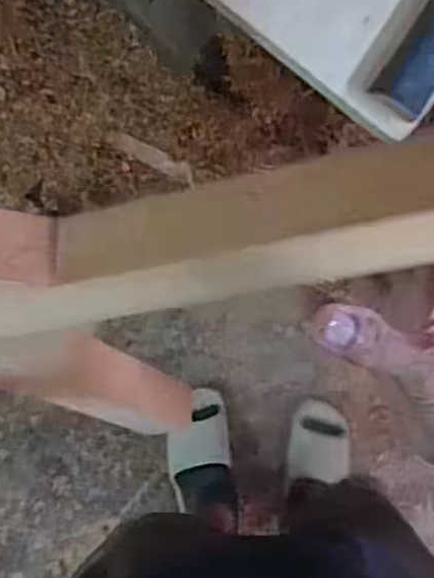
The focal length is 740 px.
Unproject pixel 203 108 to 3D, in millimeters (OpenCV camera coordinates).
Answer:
(-20, -303, 1272)

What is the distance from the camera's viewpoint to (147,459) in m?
1.26

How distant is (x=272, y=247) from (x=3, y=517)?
3.541 feet

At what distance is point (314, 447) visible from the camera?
4.043 ft

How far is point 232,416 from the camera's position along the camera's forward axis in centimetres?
131.0

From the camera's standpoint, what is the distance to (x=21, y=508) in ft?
4.16

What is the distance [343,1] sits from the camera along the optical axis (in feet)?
1.68

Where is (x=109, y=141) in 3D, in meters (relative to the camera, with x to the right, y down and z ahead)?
(-0.186, -0.255, 1.324)

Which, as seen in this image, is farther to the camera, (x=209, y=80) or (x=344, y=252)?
(x=209, y=80)

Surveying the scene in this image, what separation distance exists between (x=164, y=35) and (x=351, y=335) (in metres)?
1.05

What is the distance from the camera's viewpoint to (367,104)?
1.613 ft

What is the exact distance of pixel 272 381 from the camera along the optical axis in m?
1.30

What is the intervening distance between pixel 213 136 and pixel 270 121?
0.341ft

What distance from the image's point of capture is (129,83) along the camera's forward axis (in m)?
1.29

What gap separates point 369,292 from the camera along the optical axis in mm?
404

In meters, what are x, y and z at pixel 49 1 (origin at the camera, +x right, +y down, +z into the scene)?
(-0.274, -0.472, 1.274)

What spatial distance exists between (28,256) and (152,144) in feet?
3.12

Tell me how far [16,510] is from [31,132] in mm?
656

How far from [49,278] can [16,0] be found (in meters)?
1.04
